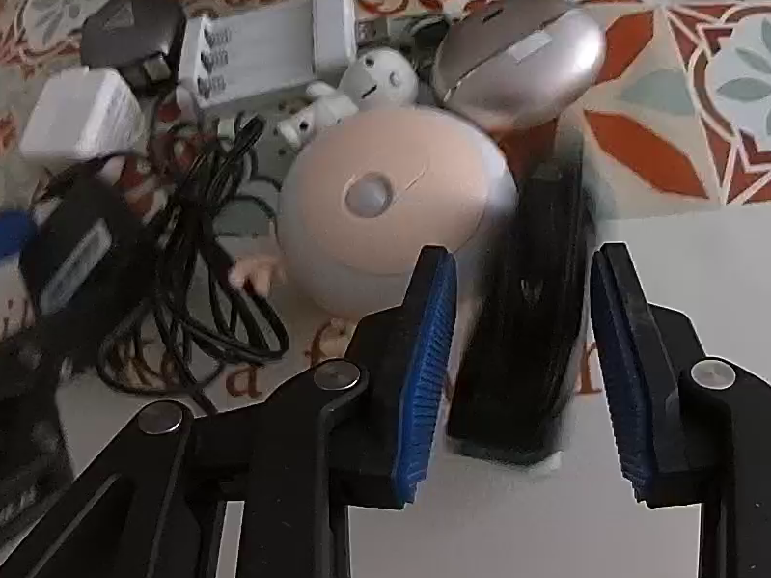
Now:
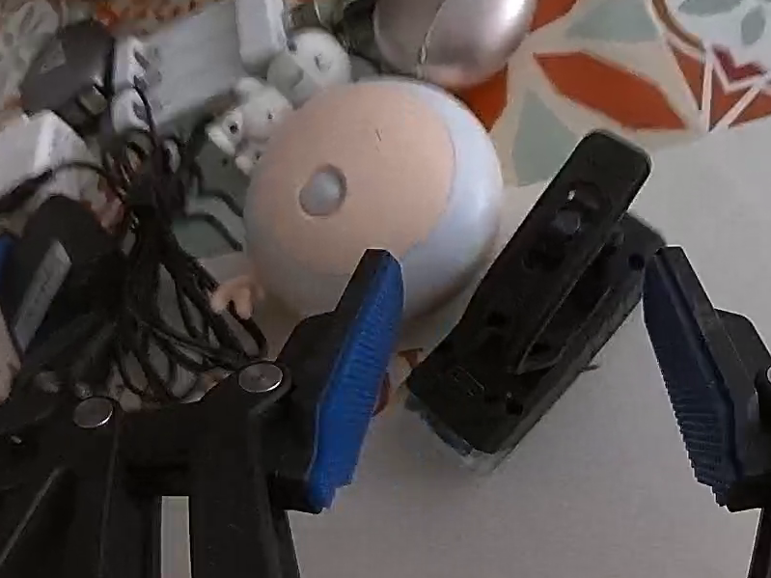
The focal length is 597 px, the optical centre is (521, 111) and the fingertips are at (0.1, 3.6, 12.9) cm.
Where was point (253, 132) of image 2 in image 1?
[320, 132]
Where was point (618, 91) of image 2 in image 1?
[652, 155]
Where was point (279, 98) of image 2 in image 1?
[350, 105]
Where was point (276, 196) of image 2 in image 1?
[319, 192]
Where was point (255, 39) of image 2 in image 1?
[329, 46]
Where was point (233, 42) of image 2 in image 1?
[306, 45]
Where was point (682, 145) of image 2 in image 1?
[701, 212]
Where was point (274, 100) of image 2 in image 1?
[345, 106]
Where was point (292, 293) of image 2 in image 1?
[321, 284]
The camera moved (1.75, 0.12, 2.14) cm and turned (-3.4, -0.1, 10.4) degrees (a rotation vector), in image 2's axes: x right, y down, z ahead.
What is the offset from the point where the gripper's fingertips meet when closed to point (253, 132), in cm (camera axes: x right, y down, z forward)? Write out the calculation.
Same point in image 1: (320, 132)
Lens distortion: too large to triangulate
Depth ≈ 17.0 cm
Right of the camera ≈ -8.2 cm
Down from the camera ≈ 0.7 cm
Offset = (right, down, depth) - fingertips = (-8.2, 0.7, 17.0) - (0.1, 3.6, 12.9) = (-8.3, -2.9, 4.1) cm
Between the fingers? no
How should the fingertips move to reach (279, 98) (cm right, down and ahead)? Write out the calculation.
Same point in image 1: (350, 105)
Lens distortion: too large to triangulate
Depth ≈ 17.5 cm
Right of the camera ≈ -7.6 cm
Down from the camera ≈ -0.4 cm
Offset = (right, down, depth) - fingertips = (-7.6, -0.4, 17.5) - (0.1, 3.6, 12.9) = (-7.7, -4.0, 4.6) cm
Between the fingers? no
